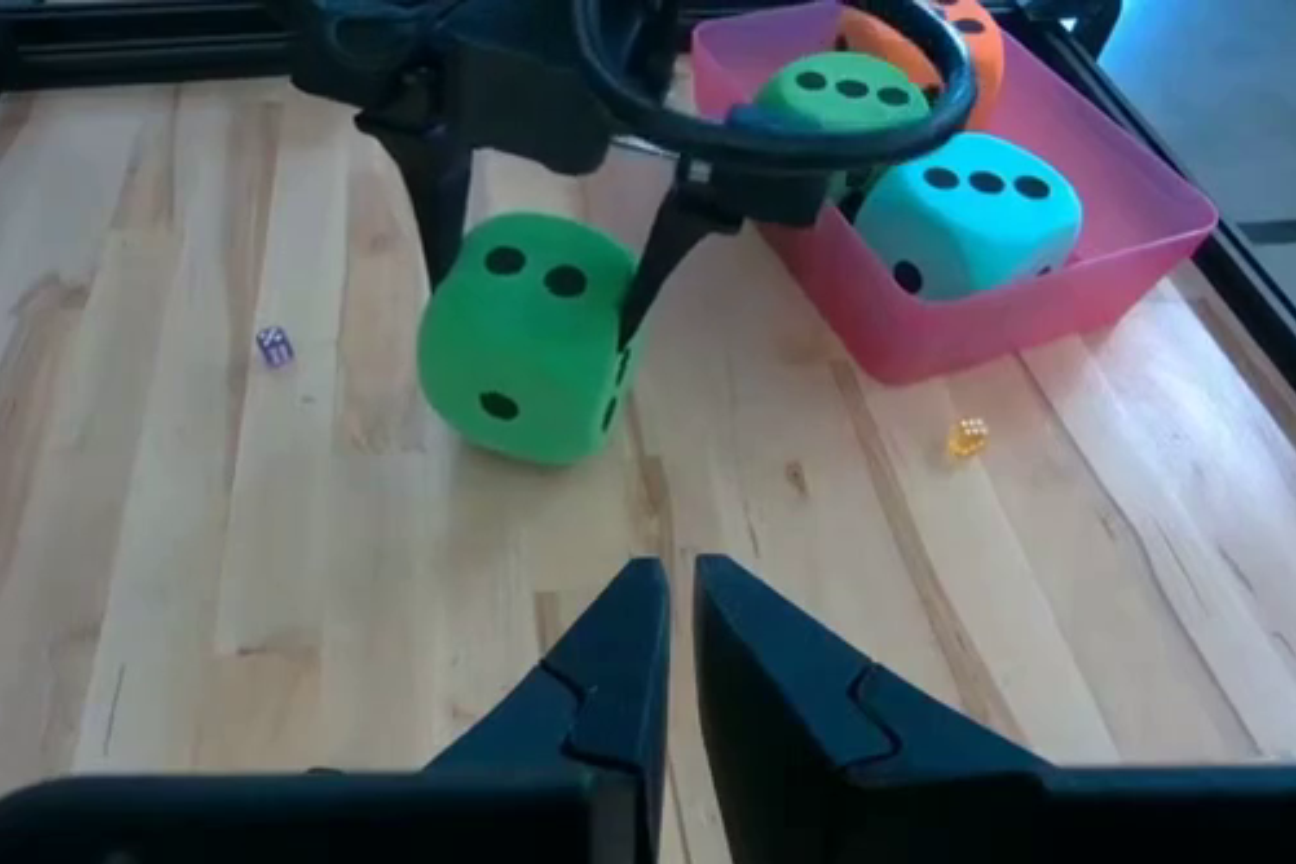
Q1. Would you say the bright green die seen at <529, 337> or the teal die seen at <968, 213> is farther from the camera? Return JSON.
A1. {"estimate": "teal die"}

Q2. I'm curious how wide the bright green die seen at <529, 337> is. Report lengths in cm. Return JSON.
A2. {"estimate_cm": 8.2}

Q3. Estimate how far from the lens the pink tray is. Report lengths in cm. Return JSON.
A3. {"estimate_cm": 42.8}

